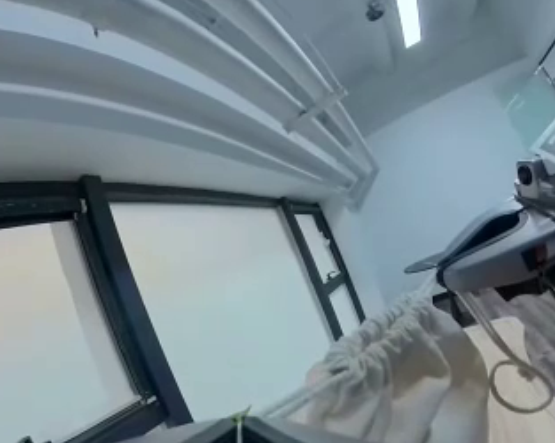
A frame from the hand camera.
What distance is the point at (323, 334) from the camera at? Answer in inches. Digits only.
76.8

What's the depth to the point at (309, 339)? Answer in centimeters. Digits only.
172.4

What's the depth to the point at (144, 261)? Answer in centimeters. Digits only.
95.9

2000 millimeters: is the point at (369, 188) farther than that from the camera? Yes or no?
yes

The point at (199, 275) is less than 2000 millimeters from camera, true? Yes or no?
yes

